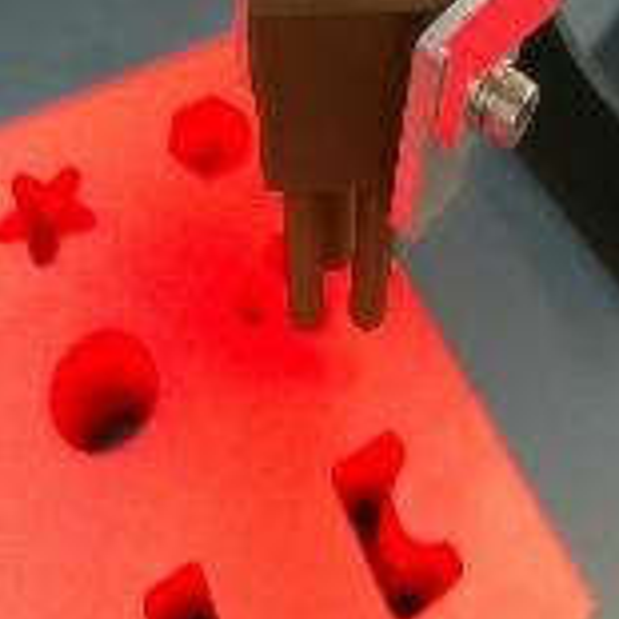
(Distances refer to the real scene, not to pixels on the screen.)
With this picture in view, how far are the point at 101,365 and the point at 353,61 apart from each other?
0.492 feet

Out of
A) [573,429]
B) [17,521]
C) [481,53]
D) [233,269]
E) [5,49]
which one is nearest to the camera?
[481,53]

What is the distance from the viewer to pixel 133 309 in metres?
0.226

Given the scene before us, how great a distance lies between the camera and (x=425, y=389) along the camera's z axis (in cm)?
22.1

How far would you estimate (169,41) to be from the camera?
1.170 feet

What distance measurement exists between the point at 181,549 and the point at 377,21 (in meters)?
0.133

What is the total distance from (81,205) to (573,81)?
0.740 ft

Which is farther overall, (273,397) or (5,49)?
(5,49)

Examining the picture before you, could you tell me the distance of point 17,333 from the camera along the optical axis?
0.716 feet

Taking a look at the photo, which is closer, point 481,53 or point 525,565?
point 481,53

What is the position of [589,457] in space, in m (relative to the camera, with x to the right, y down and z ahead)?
(0.119, 0.047, 0.269)

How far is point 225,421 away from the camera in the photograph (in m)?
0.211

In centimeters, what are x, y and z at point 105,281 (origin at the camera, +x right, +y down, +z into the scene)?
(-7.5, -0.8, 22.9)

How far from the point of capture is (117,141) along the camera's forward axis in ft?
0.846

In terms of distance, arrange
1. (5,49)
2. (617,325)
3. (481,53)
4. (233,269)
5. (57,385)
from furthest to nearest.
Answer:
1. (5,49)
2. (617,325)
3. (233,269)
4. (57,385)
5. (481,53)

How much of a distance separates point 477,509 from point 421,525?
19 mm

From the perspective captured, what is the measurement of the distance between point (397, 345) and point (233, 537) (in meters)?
0.076

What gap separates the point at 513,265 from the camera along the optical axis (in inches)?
12.14

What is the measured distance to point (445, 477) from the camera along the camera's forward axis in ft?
0.684

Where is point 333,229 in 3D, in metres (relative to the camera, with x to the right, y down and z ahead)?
(0.007, -0.017, 0.175)

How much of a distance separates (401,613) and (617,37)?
0.280 metres

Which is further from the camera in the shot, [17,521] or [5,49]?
[5,49]

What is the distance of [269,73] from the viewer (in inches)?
4.81
